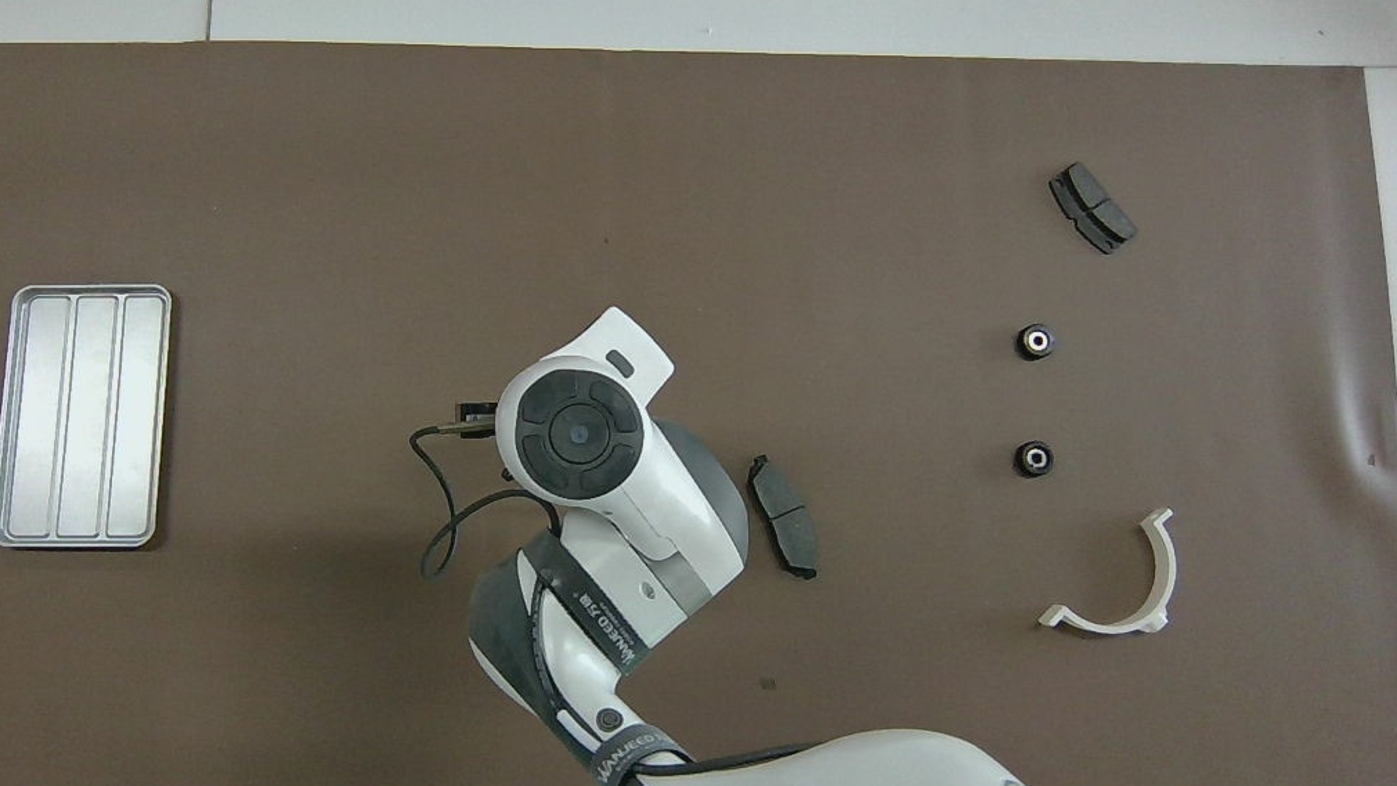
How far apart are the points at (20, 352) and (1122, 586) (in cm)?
103.6
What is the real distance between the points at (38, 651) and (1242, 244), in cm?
117.5
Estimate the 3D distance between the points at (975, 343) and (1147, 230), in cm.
19.9
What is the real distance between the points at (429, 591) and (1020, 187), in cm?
67.8
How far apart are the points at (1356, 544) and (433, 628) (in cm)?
84.1
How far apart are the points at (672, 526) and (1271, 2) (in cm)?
88.1
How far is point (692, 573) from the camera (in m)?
0.549
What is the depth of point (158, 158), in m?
0.907
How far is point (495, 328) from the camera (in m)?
0.893
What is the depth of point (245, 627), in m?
0.851
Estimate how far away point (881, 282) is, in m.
0.899
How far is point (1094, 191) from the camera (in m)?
0.901
